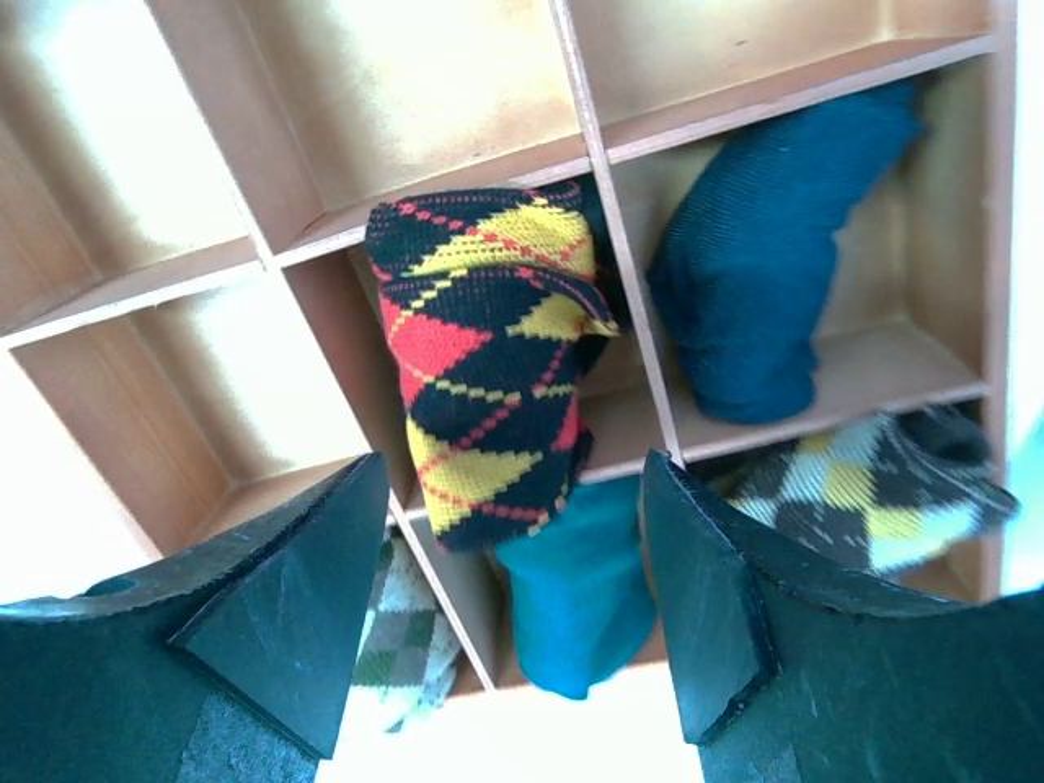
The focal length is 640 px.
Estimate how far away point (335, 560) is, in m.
0.113
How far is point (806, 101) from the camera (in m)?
0.139
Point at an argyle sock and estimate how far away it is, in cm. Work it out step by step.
Position in the image: (491, 297)
Edges: (470, 191), (542, 524)
Size in pixels = √((542 - 470)² + (524 - 191)²) = 341 px
Actual size ≈ 8.7 cm
Depth = focal length × actual size / size in pixels = 640 × 8.7 / 341 = 16.3 cm
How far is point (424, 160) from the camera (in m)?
0.191
